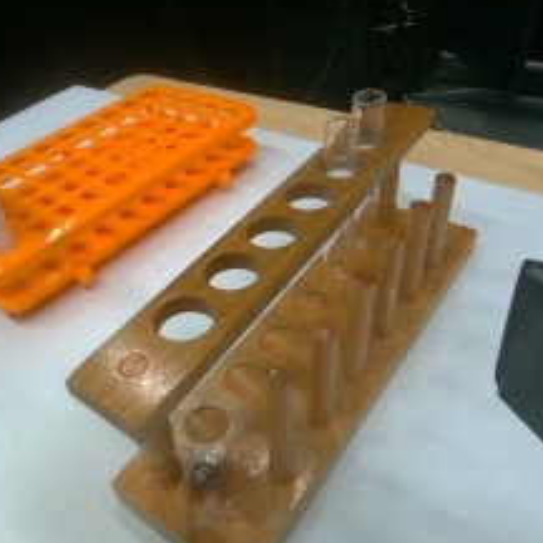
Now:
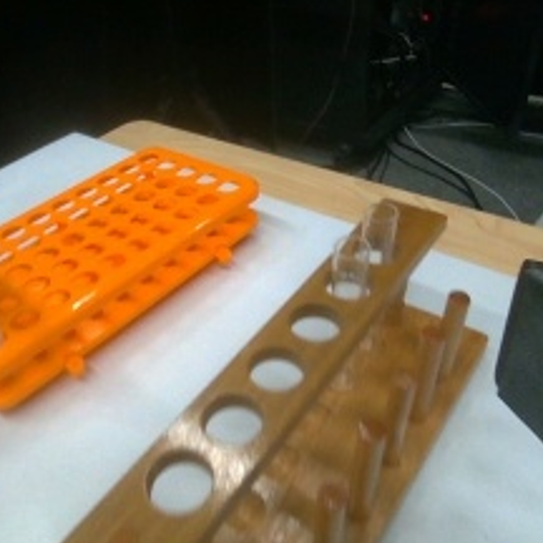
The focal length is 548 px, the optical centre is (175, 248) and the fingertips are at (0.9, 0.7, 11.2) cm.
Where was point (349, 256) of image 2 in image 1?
[339, 141]
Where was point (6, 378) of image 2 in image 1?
[16, 282]
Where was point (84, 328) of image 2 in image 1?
[90, 241]
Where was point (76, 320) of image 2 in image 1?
[82, 232]
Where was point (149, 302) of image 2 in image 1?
[152, 220]
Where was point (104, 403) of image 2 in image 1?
[112, 309]
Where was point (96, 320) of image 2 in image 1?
[102, 234]
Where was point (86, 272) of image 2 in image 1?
[91, 191]
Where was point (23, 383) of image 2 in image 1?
[34, 289]
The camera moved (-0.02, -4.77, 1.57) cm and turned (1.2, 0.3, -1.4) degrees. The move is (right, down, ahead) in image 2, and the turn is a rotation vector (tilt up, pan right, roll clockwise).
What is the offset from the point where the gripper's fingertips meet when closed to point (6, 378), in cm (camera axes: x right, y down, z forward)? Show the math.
In image 1: (16, 282)
Lens distortion: small
With the camera's turn undone = (16, 282) rotated by (-1.2, -0.3, 1.4) degrees = (12, 290)
Disparity in y = 290 - 378 = -88 px
Pixels from centre = 290 - 248 = 42 px
Depth = (focal length × move down - pixels from centre × move ahead) / disparity = (548 × (-4.77) - 42 × 1.57) / (-88) = (-2613.96 - 65.94) / (-88) = -2679.9 / (-88) = 30.5 cm
Right of the camera = (x - centre x) × depth / focal length = (6 - 175) × 30.5 / 548 = -9.4 cm
Down from the camera = (y - centre y) × depth / focal length = (378 - 248) × 30.5 / 548 = 7.2 cm
From the fingertips = (right, down, depth) - fingertips = (-9.4, 7.2, 30.5) - (0.9, 0.7, 11.2) = (-10.3, 6.5, 19.3) cm
Is that point where the fingertips would close? no
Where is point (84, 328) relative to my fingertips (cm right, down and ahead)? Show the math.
In image 1: (90, 241)
Lens distortion: small
With the camera's turn undone = (90, 241) rotated by (-1.2, -0.3, 1.4) degrees = (87, 250)
Disparity in y = 250 - 328 = -78 px
Pixels from centre = 250 - 248 = 2 px
Depth = (focal length × move down - pixels from centre × move ahead) / disparity = (548 × (-4.77) - 2 × 1.57) / (-78) = (-2613.96 - 3.14) / (-78) = -2617.1 / (-78) = 33.6 cm
Right of the camera = (x - centre x) × depth / focal length = (84 - 175) × 33.6 / 548 = -5.6 cm
Down from the camera = (y - centre y) × depth / focal length = (328 - 248) × 33.6 / 548 = 4.9 cm
From the fingertips = (right, down, depth) - fingertips = (-5.6, 4.9, 33.6) - (0.9, 0.7, 11.2) = (-6.5, 4.2, 22.4) cm
Is that point where the fingertips would close? no
